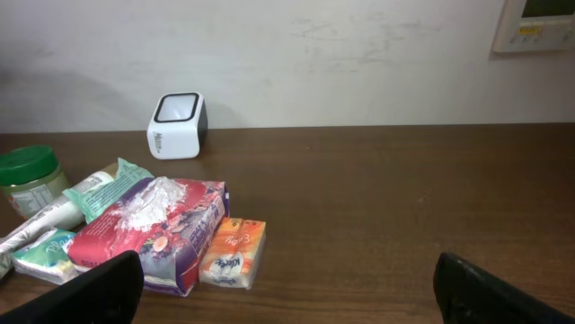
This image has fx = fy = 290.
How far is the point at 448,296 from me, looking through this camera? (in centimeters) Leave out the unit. 8.6
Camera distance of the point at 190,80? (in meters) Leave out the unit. 0.602
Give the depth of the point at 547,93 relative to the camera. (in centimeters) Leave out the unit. 56.4
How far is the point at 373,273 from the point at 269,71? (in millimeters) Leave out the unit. 428
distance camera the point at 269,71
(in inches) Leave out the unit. 22.9
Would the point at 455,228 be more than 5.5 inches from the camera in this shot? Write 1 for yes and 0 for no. 1
